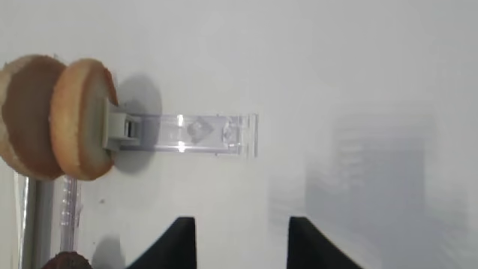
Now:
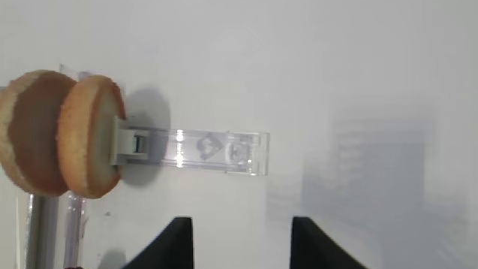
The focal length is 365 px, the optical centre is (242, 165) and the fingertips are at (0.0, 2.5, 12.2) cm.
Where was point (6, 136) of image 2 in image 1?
[1, 116]
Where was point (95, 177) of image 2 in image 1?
[87, 158]
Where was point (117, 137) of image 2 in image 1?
[108, 119]
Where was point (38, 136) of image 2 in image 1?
[31, 118]
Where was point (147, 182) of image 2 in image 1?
[140, 168]
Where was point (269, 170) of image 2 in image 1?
[258, 151]
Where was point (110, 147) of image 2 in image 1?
[102, 129]
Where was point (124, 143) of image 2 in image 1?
[116, 127]
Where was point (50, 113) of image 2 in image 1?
[44, 95]
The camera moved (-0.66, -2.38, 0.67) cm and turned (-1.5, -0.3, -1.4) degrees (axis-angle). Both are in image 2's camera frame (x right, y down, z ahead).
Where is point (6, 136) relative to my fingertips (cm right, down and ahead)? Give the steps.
Same point in image 1: (1, 116)
Lens distortion: small
Corrected for the turn = (1, 116) rotated by (1.5, 0.3, 1.4) degrees = (4, 101)
Parallax in y = 101 - 136 = -35 px
Pixels from centre = 101 - 165 = -64 px
Depth = (focal length * move down - pixels from centre * move ahead) / parallax = (365 * (-2.38) - (-64) * 0.67) / (-35) = (-868.7 - (-42.88)) / (-35) = -825.82 / (-35) = 23.6 cm
Right of the camera: about -15.1 cm
Down from the camera: about -1.9 cm
Offset = (right, down, depth) - fingertips = (-15.1, -1.9, 23.6) - (0.0, 2.5, 12.2) = (-15.1, -4.4, 11.4) cm
Between the fingers? no
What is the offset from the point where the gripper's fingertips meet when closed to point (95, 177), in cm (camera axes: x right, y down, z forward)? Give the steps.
Same point in image 1: (87, 158)
Lens distortion: small
Corrected for the turn = (87, 158) rotated by (1.5, 0.3, 1.4) degrees = (89, 145)
Parallax in y = 145 - 177 = -32 px
Pixels from centre = 145 - 165 = -20 px
Depth = (focal length * move down - pixels from centre * move ahead) / parallax = (365 * (-2.38) - (-20) * 0.67) / (-32) = (-868.7 - (-13.4)) / (-32) = -855.3 / (-32) = 26.7 cm
Right of the camera = (x - centre x) * depth / focal length = (95 - 242) * 26.7 / 365 = -10.8 cm
Down from the camera = (y - centre y) * depth / focal length = (177 - 165) * 26.7 / 365 = 0.9 cm
Offset = (right, down, depth) - fingertips = (-10.8, 0.9, 26.7) - (0.0, 2.5, 12.2) = (-10.8, -1.6, 14.5) cm
Between the fingers? no
